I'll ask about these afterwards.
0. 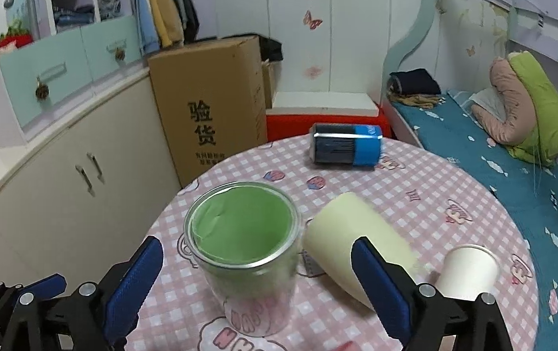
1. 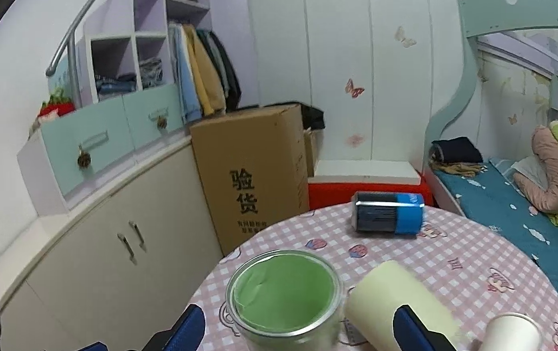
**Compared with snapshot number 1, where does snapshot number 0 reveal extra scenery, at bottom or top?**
bottom

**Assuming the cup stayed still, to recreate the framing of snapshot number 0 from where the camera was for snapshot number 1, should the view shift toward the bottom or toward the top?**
toward the bottom

